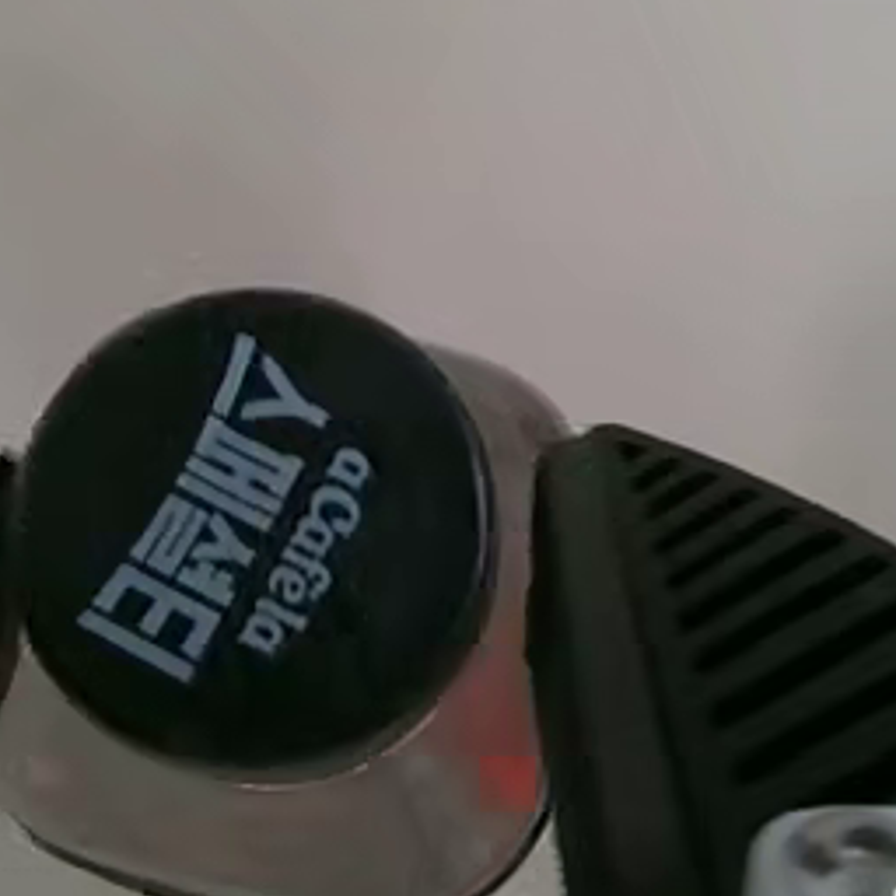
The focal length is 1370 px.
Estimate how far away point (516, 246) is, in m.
0.29
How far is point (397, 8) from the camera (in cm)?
30.8
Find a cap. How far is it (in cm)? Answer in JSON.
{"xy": [253, 488], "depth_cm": 10.9}
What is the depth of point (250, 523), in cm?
10.8
